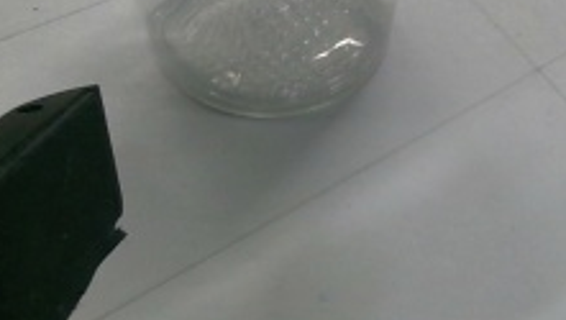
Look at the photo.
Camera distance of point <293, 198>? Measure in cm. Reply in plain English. The estimated depth of point <293, 198> from the camera is 14.5 cm.
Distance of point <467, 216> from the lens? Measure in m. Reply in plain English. Point <467, 216> lies at roughly 0.141 m from the camera.
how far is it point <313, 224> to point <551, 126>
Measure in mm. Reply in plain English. The vector from point <313, 224> to point <551, 126> has a length of 76 mm.
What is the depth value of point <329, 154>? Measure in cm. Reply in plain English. Looking through the camera, point <329, 154> is about 15.1 cm away.
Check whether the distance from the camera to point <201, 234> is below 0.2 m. Yes
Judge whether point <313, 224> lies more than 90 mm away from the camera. Yes
